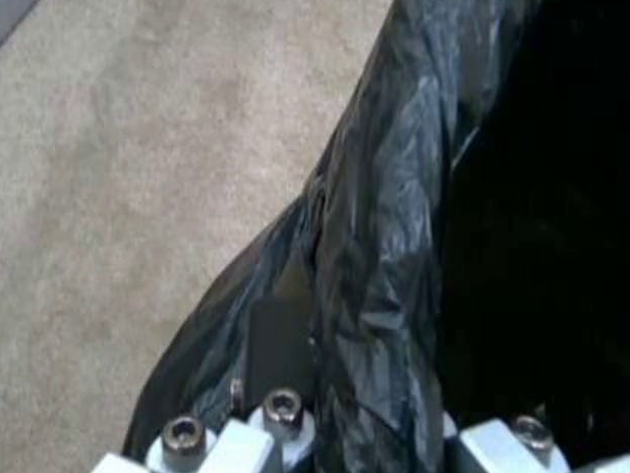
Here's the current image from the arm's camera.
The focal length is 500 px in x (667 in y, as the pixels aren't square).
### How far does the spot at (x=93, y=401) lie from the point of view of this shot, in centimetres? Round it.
Around 41 centimetres

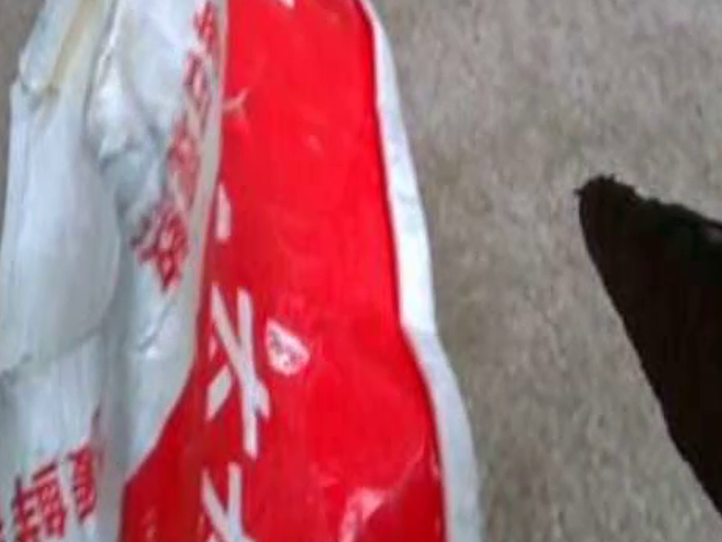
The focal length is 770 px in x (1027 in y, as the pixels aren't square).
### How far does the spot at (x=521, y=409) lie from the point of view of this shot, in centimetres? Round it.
Around 18 centimetres

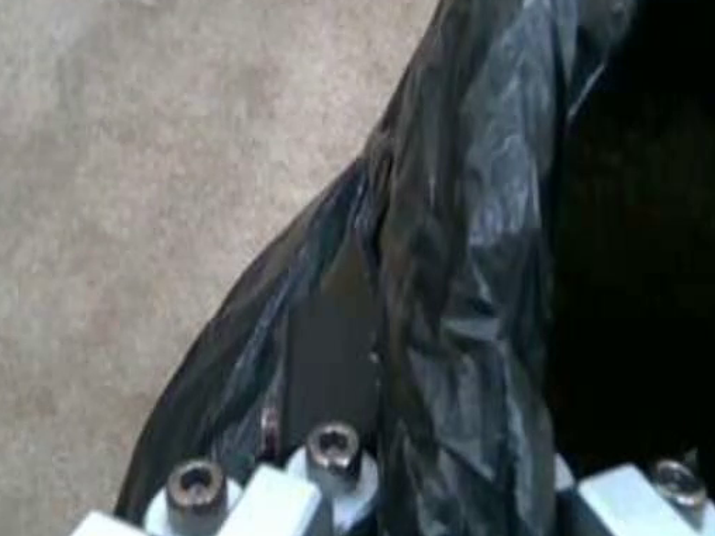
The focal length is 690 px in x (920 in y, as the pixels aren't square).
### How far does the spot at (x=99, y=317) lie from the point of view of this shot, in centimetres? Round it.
Around 46 centimetres

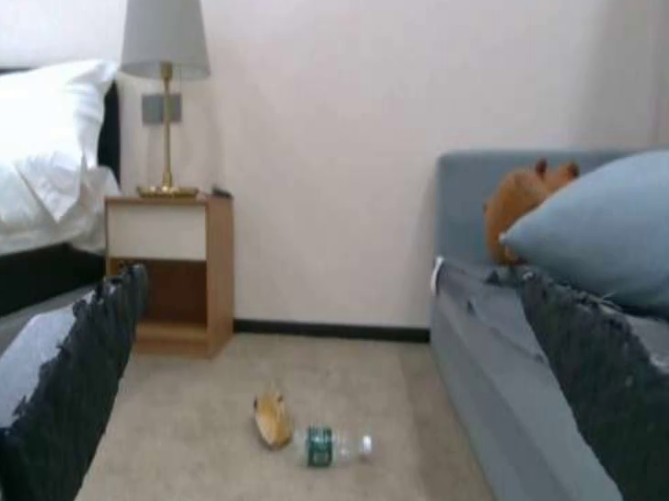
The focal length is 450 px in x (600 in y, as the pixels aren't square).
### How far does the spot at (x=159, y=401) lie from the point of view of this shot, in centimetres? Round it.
Around 124 centimetres

